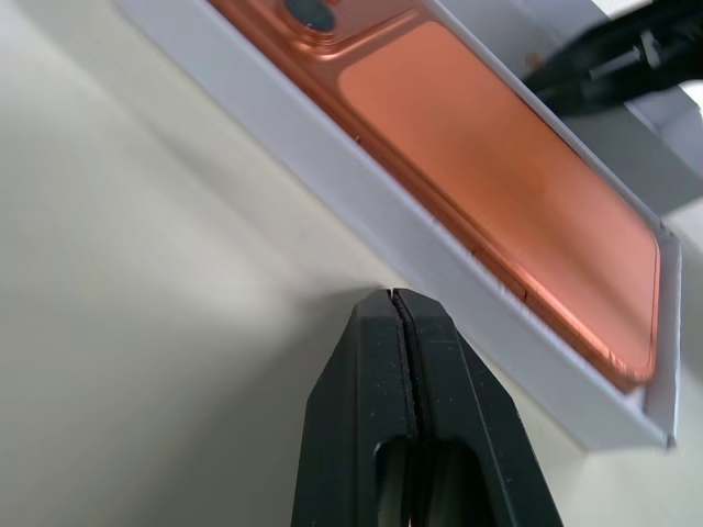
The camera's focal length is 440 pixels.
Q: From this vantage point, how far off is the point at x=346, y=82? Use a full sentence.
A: The distance between the lens and the point at x=346, y=82 is 4 inches.
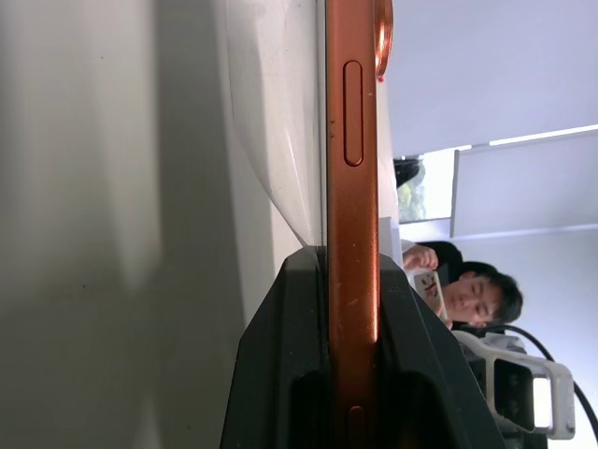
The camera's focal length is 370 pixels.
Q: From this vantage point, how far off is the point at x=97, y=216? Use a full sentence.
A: The distance between the lens and the point at x=97, y=216 is 3 inches.
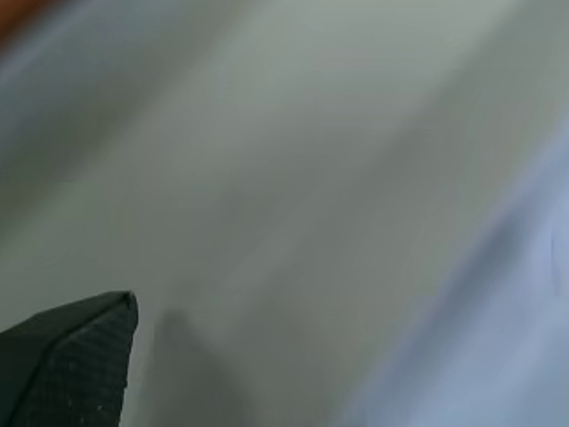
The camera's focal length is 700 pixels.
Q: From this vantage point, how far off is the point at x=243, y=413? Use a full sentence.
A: The distance between the lens and the point at x=243, y=413 is 4 inches.
